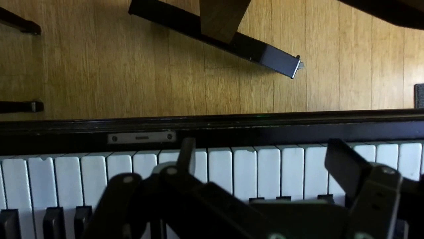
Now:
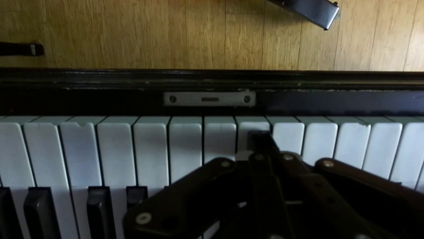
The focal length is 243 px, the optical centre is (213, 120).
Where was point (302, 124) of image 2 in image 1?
[205, 152]
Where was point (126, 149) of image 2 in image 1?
[76, 177]
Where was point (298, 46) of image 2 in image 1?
[271, 93]
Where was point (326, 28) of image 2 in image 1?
[292, 77]
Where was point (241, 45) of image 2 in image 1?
[220, 94]
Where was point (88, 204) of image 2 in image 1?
[44, 220]
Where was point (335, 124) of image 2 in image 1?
[229, 152]
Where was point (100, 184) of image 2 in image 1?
[55, 205]
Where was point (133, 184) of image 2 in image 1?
[81, 204]
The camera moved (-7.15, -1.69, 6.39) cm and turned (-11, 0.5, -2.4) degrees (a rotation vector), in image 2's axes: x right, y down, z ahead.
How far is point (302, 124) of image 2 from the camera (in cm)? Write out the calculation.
In image 1: (205, 152)
Lens distortion: small
Without the rotation = (205, 152) rotated by (11, -0.5, 2.4) degrees = (203, 105)
Disparity in x = 203 - 302 = -99 px
Pixels from centre = 203 - 213 = -10 px
Depth = (focal length * move right - pixels from centre * move ahead) / disparity = (243 * (-7.15) - (-10) * 6.39) / (-99) = (-1737.45 - (-63.9)) / (-99) = -1673.55 / (-99) = 16.9 cm
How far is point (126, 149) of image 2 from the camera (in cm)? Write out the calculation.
In image 1: (76, 177)
Lens distortion: small
Without the rotation = (76, 177) rotated by (11, -0.5, 2.4) degrees = (75, 124)
Disparity in x = 75 - 126 = -51 px
Pixels from centre = 75 - 213 = -138 px
Depth = (focal length * move right - pixels from centre * move ahead) / disparity = (243 * (-7.15) - (-138) * 6.39) / (-51) = (-1737.45 - (-881.82)) / (-51) = -855.63 / (-51) = 16.8 cm
